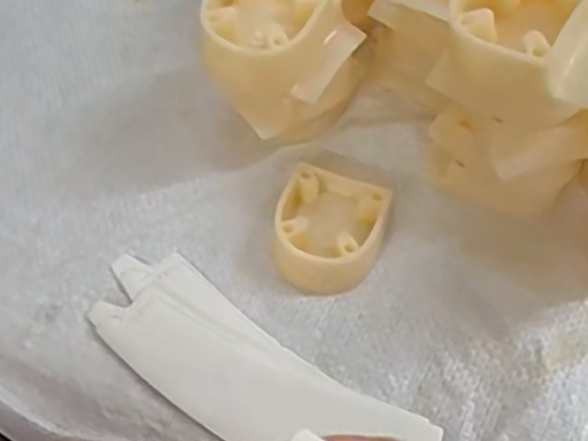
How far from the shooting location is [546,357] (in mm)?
271

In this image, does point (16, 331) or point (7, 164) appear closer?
point (16, 331)

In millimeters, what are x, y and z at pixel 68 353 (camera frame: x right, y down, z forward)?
(-94, 55, 292)

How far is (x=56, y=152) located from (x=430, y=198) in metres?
0.182

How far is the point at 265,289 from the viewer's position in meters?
0.303

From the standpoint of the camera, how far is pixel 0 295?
0.987 feet

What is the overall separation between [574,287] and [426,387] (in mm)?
79

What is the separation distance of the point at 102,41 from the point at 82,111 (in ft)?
0.143

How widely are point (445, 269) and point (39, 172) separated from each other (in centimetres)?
19.6

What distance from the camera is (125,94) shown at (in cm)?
35.2

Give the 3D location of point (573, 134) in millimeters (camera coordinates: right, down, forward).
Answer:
(111, -34, 268)

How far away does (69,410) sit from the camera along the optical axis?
0.290 m

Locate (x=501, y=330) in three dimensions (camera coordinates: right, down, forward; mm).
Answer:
(86, 46, 282)

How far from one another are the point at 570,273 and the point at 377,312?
0.087 metres

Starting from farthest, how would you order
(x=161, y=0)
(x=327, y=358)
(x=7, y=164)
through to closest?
1. (x=161, y=0)
2. (x=7, y=164)
3. (x=327, y=358)

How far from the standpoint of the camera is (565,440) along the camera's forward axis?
256 mm

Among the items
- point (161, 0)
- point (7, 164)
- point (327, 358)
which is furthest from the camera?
point (161, 0)

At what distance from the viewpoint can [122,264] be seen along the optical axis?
306 mm

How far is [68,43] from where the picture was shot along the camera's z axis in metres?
0.372

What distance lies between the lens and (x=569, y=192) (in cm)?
32.0

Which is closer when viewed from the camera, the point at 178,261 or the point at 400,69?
the point at 178,261

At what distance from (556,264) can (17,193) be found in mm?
249
